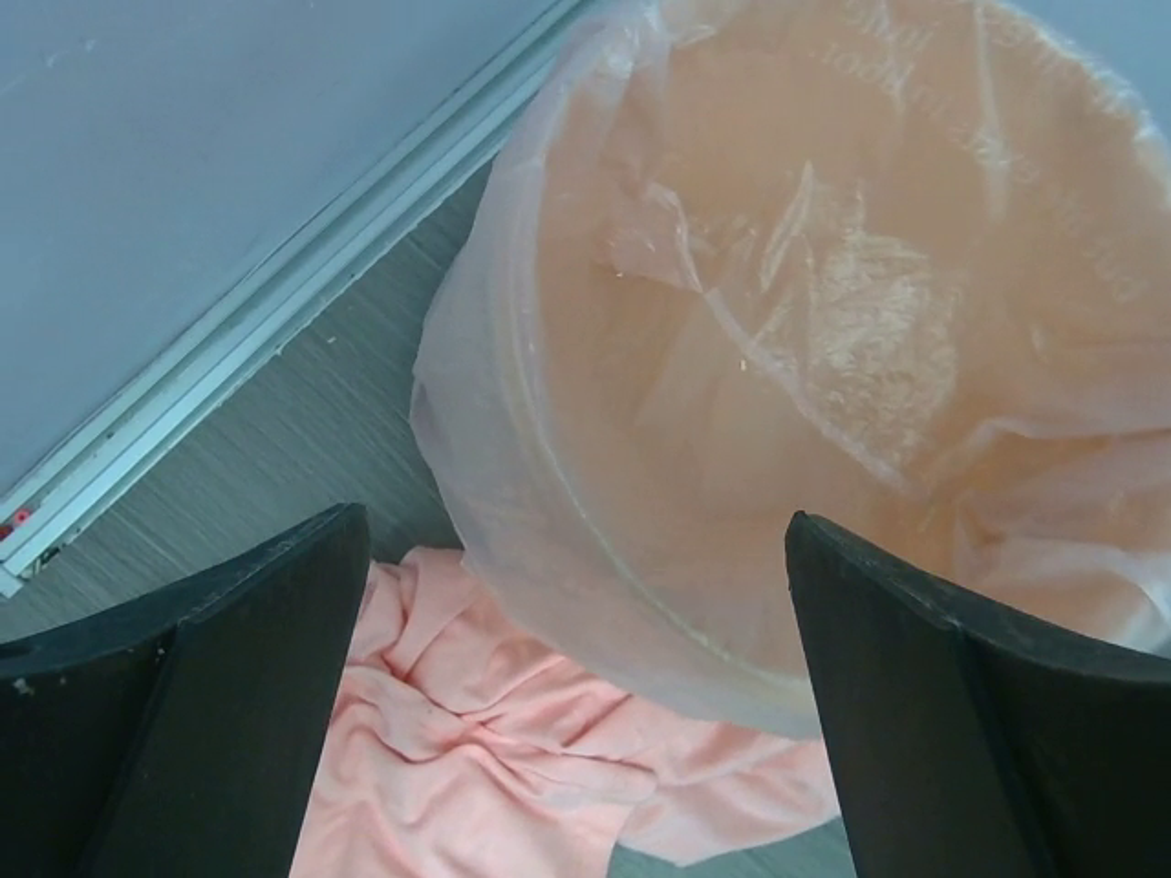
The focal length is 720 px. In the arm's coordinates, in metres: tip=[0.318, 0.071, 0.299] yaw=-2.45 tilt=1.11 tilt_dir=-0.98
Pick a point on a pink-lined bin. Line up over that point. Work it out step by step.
Pink-lined bin: pixel (579, 524)
Spot straight below the gripper: (481, 571)
Gap right in the picture ≈ 0.009 m
Gap up in the picture ≈ 0.004 m
Picture right, in the arm's axes = (cos(yaw), sin(yaw)) = (cos(-2.45), sin(-2.45)) = (-0.770, -0.638)
Picture up, in the arm's axes = (-sin(yaw), cos(yaw)) = (0.638, -0.770)
Move = gap right * picture right + gap up * picture up = 0.009 * (-0.770, -0.638) + 0.004 * (0.638, -0.770) = (-0.004, -0.009) m
Target = tip + move = (0.318, 0.071) + (-0.004, -0.009) = (0.314, 0.062) m
Length of the move = sqrt((-0.004)^2 + (-0.009)^2) = 0.010 m
Lined up already (within 0.02 m)? 0.010 < 0.02, so yes
